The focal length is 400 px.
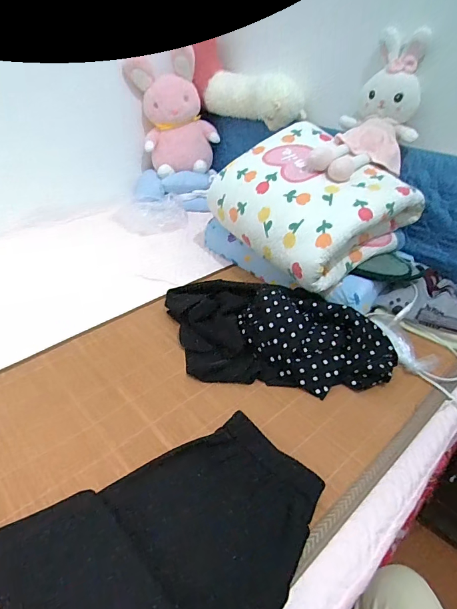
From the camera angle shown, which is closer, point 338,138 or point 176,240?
point 338,138

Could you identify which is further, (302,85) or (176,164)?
(176,164)

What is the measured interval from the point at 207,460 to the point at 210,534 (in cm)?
9.6

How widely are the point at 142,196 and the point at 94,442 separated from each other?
870 millimetres

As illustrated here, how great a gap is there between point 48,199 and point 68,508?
0.933 m

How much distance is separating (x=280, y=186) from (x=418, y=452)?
0.584 m

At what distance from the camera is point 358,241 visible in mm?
846

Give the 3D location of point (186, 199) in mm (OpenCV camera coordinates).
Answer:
(-138, -342, 1299)

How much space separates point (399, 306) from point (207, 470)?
1.846 ft

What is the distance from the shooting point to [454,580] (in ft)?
3.507

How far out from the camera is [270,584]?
1.530 feet

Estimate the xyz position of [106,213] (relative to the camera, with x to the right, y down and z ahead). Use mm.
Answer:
(-386, -287, 1258)

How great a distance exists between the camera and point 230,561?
481 millimetres

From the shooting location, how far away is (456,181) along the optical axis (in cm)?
92.6

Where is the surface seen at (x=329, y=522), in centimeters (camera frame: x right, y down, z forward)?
(13.7, 29.6, 54.1)

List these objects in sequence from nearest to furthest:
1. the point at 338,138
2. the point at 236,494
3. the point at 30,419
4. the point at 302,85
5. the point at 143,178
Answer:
the point at 236,494 < the point at 30,419 < the point at 338,138 < the point at 302,85 < the point at 143,178

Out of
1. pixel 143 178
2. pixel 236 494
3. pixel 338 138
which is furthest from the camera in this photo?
pixel 143 178

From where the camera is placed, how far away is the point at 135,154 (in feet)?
4.300

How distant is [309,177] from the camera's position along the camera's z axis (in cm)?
87.6

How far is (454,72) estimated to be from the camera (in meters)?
1.189

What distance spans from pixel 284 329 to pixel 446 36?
3.558 feet

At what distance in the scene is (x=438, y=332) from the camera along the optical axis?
832mm
